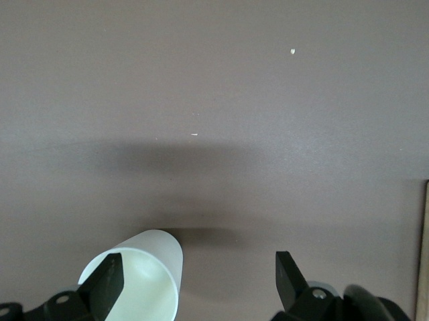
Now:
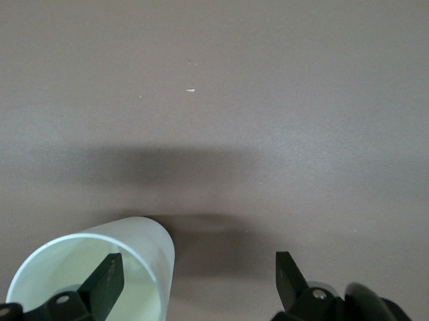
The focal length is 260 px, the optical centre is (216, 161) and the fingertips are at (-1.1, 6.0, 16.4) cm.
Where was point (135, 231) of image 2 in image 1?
[150, 238]
